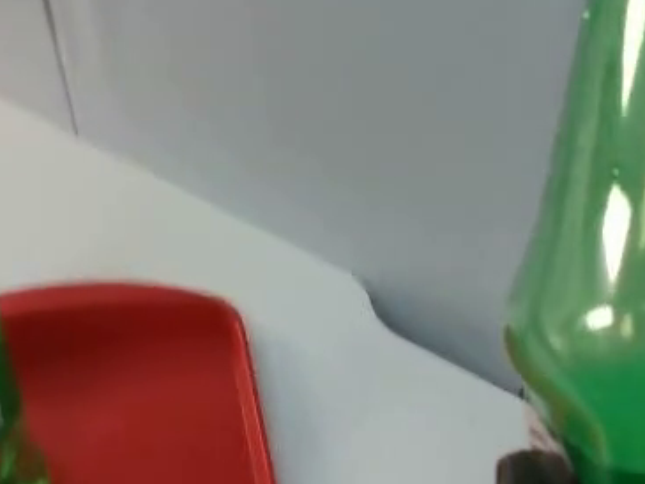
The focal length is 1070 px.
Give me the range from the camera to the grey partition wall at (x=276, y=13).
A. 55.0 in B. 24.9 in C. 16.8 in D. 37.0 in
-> B
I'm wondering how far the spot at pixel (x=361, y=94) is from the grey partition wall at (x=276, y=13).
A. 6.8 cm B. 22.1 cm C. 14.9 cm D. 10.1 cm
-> A
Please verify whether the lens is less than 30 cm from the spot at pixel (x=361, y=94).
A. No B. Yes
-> A
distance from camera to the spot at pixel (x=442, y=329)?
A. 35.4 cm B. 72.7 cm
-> B
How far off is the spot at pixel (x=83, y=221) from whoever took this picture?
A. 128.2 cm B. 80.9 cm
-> B
